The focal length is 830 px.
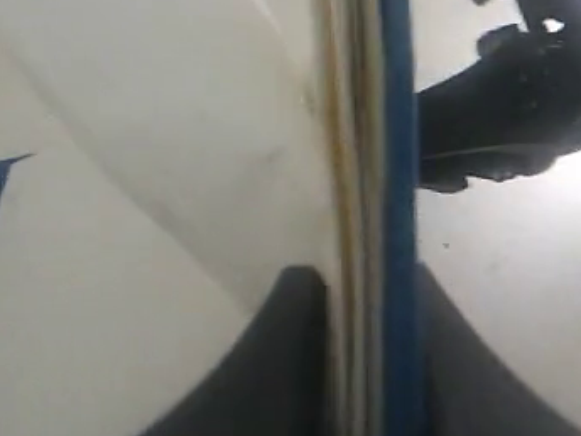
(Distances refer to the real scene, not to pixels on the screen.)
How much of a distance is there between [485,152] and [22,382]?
21.8 centimetres

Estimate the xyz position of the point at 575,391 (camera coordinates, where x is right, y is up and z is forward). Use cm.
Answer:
(16.1, -9.7, 47.0)

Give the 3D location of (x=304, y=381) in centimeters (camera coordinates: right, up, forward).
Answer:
(0.2, -1.6, 8.6)

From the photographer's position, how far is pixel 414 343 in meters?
0.086

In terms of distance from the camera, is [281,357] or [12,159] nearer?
[281,357]

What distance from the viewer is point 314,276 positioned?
112 mm

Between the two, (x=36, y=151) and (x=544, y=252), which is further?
(x=544, y=252)

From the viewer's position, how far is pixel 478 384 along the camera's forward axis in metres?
0.084

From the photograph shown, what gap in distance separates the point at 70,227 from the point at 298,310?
0.297 metres

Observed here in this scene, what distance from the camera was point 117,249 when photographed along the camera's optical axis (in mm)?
386

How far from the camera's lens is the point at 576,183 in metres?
0.581

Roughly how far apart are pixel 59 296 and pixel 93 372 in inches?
1.40

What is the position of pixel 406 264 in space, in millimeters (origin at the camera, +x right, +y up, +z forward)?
(12, -5, 86)

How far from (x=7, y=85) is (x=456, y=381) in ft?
1.199

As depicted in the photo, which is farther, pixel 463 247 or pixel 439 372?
pixel 463 247

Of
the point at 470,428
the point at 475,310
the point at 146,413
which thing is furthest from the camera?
the point at 475,310

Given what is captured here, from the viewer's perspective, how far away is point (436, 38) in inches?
23.72

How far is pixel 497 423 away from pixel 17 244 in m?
0.320

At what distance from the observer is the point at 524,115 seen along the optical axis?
36.8cm

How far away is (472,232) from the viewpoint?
0.502m

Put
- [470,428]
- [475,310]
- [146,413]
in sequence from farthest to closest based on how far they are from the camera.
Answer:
[475,310] → [146,413] → [470,428]

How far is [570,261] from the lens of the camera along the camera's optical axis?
1.736 feet
